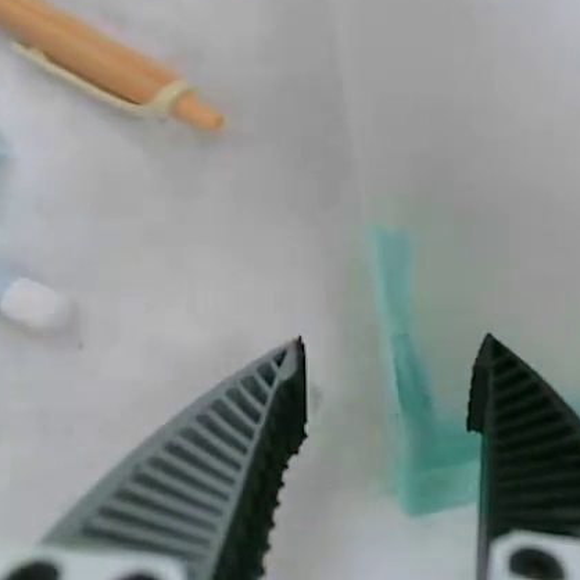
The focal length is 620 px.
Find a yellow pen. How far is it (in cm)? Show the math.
Pixel: (53, 33)
Edge pixels: (37, 63), (66, 12)
Apparent size = √((66 − 37)² + (63 − 12)²) = 59 px
Actual size ≈ 1.5 cm
Depth = focal length × actual size / apparent size = 620 × 1.5 / 59 = 15.8 cm
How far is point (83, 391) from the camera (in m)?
0.17
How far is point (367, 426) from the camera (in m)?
0.16
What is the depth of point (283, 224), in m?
0.16
